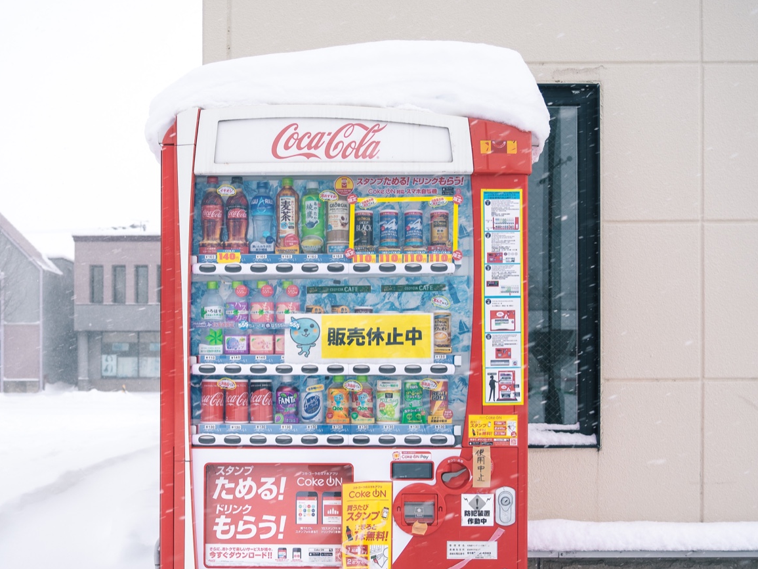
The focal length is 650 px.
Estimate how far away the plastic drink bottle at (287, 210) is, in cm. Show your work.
Edges: (287, 177), (287, 253)
Physical size ≈ 29.7 cm
Size in the image = 253 - 177 = 76 px
Distance = focal length · physical size / size in the image = 650 · 29.7 / 76 = 254.0 cm
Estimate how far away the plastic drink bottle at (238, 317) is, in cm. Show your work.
Edges: (237, 281), (236, 354)
Physical size ≈ 28.6 cm
Size in the image = √((237 - 236)² + (354 - 281)²) = 73 px
Distance = focal length · physical size / size in the image = 650 · 28.6 / 73 = 254.7 cm
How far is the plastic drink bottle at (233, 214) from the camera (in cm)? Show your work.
Edges: (235, 176), (242, 253)
Physical size ≈ 30.1 cm
Size in the image = √((242 - 235)² + (253 - 176)²) = 77 px
Distance = focal length · physical size / size in the image = 650 · 30.1 / 77 = 254.1 cm
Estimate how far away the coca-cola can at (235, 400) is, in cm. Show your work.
Edges: (233, 379), (235, 422)
Physical size ≈ 16.7 cm
Size in the image = √((235 - 233)² + (422 - 379)²) = 43 px
Distance = focal length · physical size / size in the image = 650 · 16.7 / 43 = 252.4 cm
